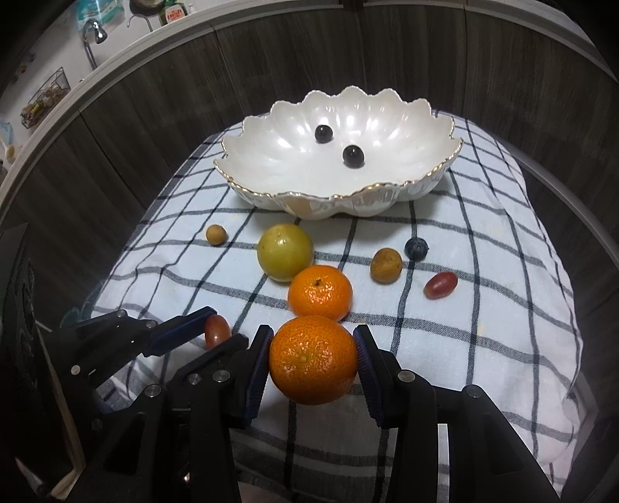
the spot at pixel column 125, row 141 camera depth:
0.41 m
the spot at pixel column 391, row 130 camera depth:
0.29 m
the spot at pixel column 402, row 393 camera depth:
0.07 m
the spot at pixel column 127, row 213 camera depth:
0.55 m
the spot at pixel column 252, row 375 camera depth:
0.08 m
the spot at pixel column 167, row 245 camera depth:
0.27 m
